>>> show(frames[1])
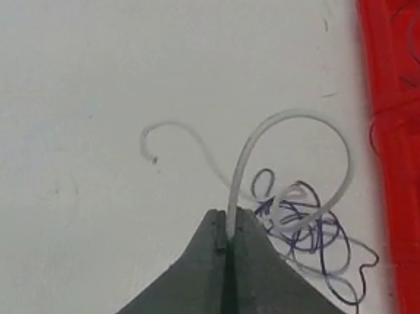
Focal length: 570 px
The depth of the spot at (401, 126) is 439 millimetres.
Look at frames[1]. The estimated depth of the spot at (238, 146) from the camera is 486 millimetres.
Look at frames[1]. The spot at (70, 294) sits 458 millimetres from the camera.
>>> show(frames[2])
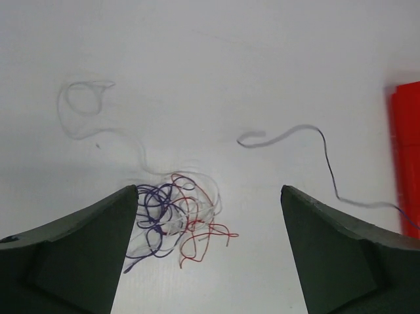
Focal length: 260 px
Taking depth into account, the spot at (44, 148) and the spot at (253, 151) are 267 millimetres apart.
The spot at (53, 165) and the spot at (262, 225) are 285 millimetres apart.
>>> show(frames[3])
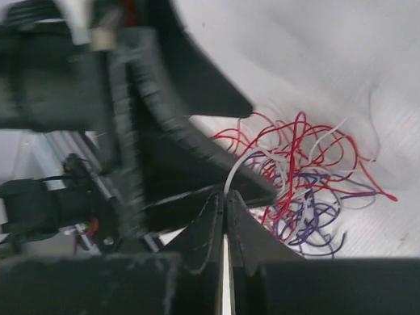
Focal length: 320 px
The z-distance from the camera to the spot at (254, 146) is 334 millimetres.
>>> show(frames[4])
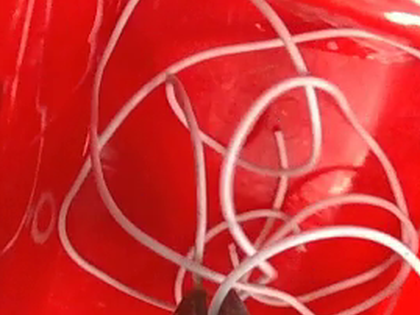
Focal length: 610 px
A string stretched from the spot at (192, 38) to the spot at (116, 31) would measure 18 millimetres.
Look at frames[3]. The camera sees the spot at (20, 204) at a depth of 443 millimetres.
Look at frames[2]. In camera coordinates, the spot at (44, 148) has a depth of 274 millimetres.
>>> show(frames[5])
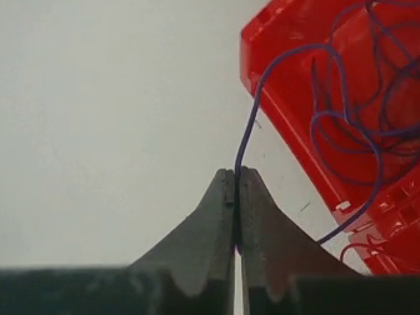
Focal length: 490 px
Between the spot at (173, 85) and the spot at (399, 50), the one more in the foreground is the spot at (399, 50).
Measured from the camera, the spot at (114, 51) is 424 millimetres away.
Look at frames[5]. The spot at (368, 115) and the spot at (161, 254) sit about 241 millimetres from each other.
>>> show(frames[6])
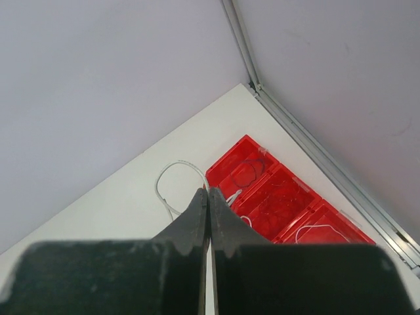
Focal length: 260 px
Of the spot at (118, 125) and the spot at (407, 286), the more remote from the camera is the spot at (118, 125).
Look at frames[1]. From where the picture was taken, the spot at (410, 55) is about 499 millimetres away.
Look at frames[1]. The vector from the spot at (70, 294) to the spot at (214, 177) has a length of 148 millimetres.
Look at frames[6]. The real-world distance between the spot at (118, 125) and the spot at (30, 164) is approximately 263 millimetres.
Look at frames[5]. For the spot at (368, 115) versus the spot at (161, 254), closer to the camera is the spot at (161, 254).
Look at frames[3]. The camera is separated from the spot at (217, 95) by 243 millimetres.
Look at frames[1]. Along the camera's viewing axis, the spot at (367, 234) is 464 millimetres out.
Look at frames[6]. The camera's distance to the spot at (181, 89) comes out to 757 millimetres.
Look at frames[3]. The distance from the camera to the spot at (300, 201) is 304 millimetres.
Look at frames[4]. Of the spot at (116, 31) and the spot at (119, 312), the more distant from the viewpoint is the spot at (119, 312).
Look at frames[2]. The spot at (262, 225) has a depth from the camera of 386 millimetres.
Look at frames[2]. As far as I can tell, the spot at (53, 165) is 277 millimetres from the camera.
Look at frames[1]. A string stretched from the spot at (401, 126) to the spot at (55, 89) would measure 293 millimetres.
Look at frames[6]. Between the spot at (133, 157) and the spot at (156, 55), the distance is 365 millimetres.
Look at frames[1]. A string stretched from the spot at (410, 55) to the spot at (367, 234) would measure 165 millimetres.
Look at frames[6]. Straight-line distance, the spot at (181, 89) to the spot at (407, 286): 697 millimetres.
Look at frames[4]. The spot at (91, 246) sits 169 millimetres from the camera.
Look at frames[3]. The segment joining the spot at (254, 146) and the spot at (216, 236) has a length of 250 millimetres.
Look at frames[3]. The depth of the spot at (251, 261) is 70 millimetres.
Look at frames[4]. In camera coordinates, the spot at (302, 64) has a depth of 154 millimetres.
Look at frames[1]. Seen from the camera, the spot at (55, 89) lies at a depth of 504 millimetres.
